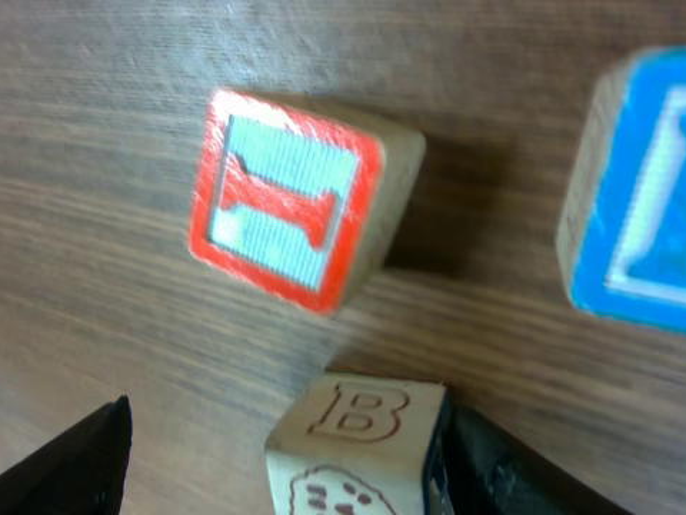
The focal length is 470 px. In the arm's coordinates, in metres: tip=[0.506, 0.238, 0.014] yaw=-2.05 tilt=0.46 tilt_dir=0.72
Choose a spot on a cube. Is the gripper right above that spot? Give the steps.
Cube: pixel (307, 172)
Spot straight below the gripper: (287, 426)
Gap right in the image: about 0.008 m
Gap up in the image: about 0.052 m
Image right, in the arm's axes = (cos(yaw), sin(yaw)) = (cos(-2.05), sin(-2.05)) = (-0.461, -0.887)
Image up, in the arm's axes = (-sin(yaw), cos(yaw)) = (0.887, -0.461)
Move = gap right * image right + gap up * image up = 0.008 * (-0.461, -0.887) + 0.052 * (0.887, -0.461) = (0.042, -0.031) m
Target = tip + move = (0.506, 0.238) + (0.042, -0.031) = (0.548, 0.207) m
Distance to move = sqrt(0.042^2 + (-0.031)^2) = 0.052 m
Lined up (within 0.02 m)? 0.052 >= 0.02, so no
